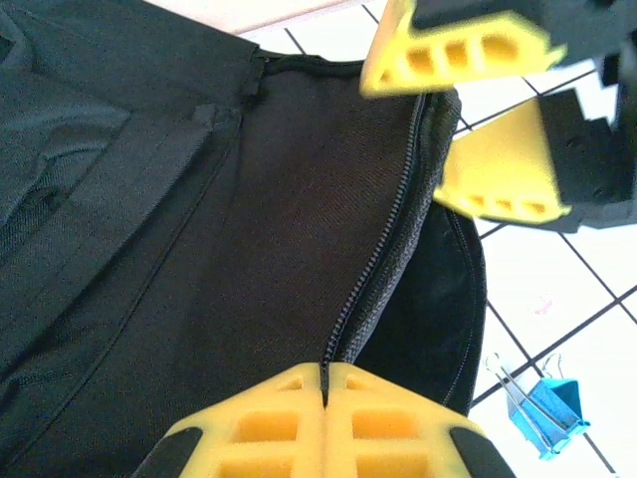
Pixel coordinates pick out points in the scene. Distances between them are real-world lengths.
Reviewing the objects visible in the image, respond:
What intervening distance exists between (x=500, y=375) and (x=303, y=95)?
246mm

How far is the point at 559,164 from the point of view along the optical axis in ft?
0.505

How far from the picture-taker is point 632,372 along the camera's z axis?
298 millimetres

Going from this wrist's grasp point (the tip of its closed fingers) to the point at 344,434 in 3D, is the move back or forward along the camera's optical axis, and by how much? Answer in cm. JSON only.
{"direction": "back", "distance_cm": 3.1}

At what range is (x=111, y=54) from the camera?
27.9cm

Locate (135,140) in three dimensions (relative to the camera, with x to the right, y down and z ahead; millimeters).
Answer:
(-114, -63, 247)

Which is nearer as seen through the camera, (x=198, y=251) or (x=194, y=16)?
(x=198, y=251)

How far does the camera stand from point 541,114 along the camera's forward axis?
0.168m

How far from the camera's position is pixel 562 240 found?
34.2 cm

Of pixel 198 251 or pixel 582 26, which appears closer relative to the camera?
pixel 582 26

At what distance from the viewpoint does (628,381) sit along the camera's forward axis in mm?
295

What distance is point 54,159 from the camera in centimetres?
23.6

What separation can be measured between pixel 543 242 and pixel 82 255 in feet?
1.150

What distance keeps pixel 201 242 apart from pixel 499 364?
232 millimetres

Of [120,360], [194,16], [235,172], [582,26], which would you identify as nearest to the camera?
[582,26]

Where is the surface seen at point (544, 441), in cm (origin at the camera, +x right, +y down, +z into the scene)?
(14.8, 13.0, 25.2)

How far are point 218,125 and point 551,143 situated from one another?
0.197 metres

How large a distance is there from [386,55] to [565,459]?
296 mm

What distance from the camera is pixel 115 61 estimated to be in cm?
27.7

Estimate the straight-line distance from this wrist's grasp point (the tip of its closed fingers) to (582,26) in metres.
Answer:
0.107

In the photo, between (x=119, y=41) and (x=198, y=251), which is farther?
(x=119, y=41)

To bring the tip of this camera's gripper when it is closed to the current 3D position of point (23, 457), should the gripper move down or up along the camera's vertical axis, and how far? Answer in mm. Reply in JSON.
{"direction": "down", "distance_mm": 72}

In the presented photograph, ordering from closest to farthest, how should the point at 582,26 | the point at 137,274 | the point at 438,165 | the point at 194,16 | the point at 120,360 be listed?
the point at 582,26
the point at 438,165
the point at 120,360
the point at 137,274
the point at 194,16

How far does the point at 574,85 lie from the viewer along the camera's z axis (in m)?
0.424

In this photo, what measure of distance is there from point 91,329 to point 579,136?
254 mm

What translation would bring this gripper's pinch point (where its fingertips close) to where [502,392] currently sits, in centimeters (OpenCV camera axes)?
(13.3, 7.6, 19.0)

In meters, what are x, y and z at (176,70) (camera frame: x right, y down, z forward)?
(-0.100, -0.122, 0.280)
